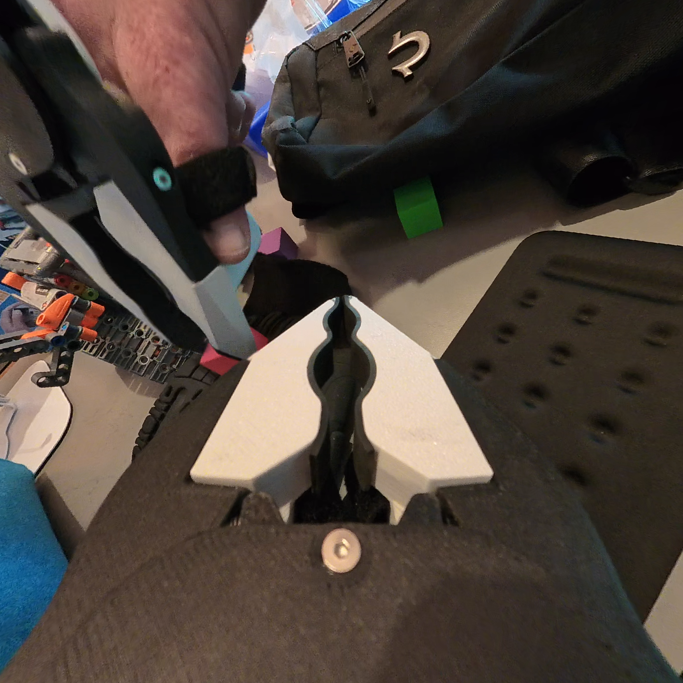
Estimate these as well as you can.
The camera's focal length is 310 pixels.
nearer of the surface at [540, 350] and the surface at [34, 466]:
The surface at [540, 350]
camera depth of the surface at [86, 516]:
24.9 centimeters
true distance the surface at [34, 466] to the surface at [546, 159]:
48.0 centimeters
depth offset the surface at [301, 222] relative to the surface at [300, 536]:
23.4 centimeters
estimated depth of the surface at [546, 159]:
17.5 centimeters
